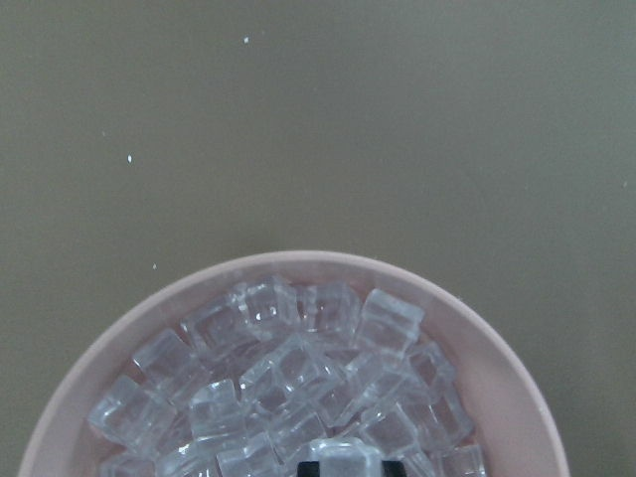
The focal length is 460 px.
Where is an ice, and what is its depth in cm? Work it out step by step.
Position in the image: (166, 360)
Endpoints: (151, 341), (193, 394)
Size in the image = √((193 − 151)² + (394 − 341)²) = 68 px
Real size ≈ 3.0 cm
Depth = focal length × real size / size in the image = 460 × 3.0 / 68 = 20.3 cm
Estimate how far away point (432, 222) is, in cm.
27.3
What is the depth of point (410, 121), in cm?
27.5
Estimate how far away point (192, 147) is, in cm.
26.3
